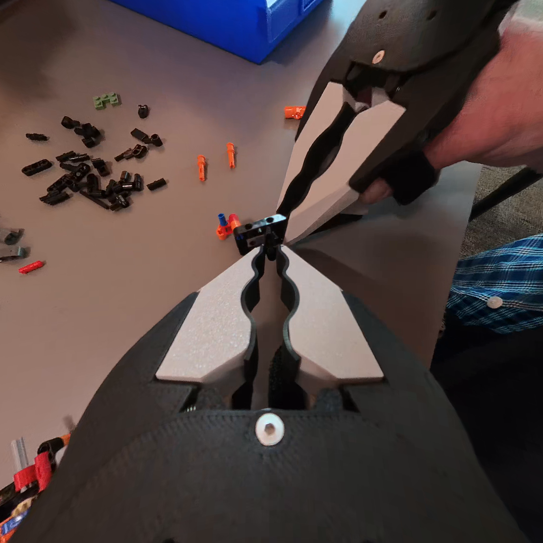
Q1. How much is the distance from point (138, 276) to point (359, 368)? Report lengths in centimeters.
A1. 17.6 cm

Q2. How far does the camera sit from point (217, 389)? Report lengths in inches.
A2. 2.6 in

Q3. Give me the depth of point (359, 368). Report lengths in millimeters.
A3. 65 mm

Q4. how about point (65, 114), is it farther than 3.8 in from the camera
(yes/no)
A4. yes

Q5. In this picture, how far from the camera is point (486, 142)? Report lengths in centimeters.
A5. 12.0 cm

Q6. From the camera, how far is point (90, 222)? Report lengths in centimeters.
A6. 19.6 cm

